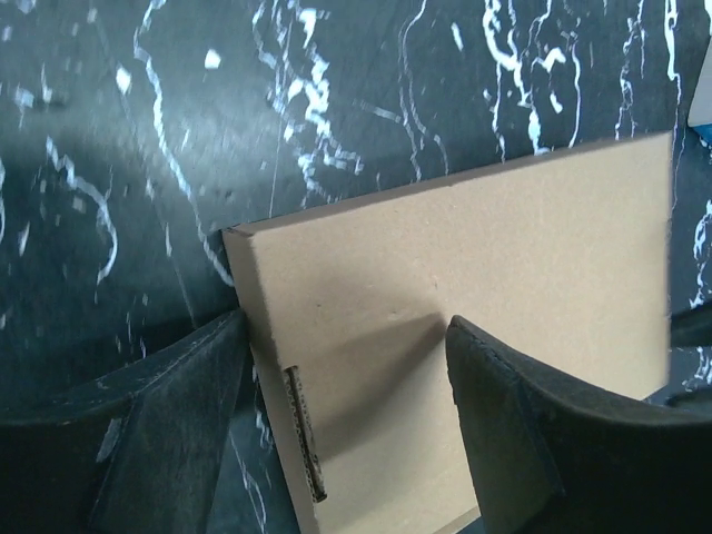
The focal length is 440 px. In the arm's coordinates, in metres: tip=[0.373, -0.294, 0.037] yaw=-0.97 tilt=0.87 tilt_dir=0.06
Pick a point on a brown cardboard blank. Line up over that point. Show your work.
Brown cardboard blank: pixel (545, 249)
Spot straight below the gripper: (342, 325)
Offset right in the picture: about 0.081 m
Offset up in the picture: about 0.023 m
Picture right, in the arm's axes = (cos(yaw), sin(yaw)) = (cos(-0.97), sin(-0.97)) = (0.565, -0.825)
Picture up, in the arm's axes = (-sin(yaw), cos(yaw)) = (0.825, 0.565)
Move = offset right * picture right + offset up * picture up = 0.081 * (0.565, -0.825) + 0.023 * (0.825, 0.565) = (0.065, -0.054) m
Target = tip + move = (0.373, -0.294) + (0.065, -0.054) = (0.438, -0.348) m
Length of the move = sqrt(0.065^2 + (-0.054)^2) = 0.085 m
Lined up already (within 0.02 m)? 0.085 >= 0.02, so no
